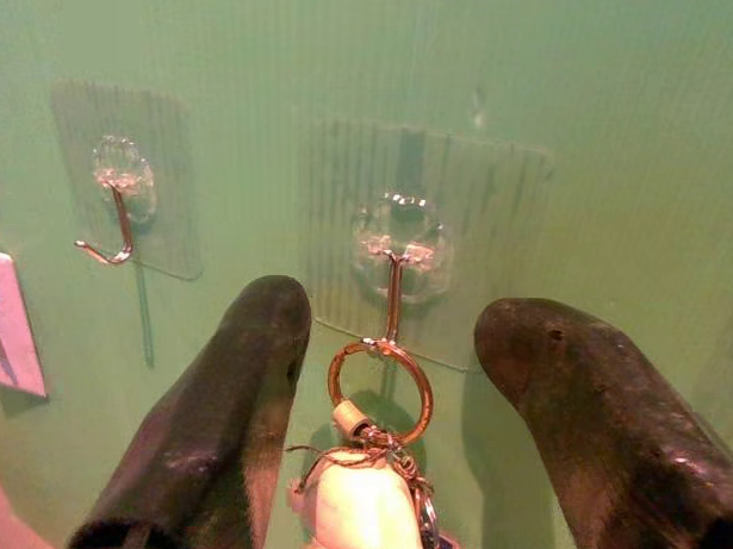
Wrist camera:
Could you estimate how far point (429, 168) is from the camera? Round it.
About 11 cm
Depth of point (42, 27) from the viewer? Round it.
About 14 cm
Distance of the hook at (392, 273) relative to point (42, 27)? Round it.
About 12 cm
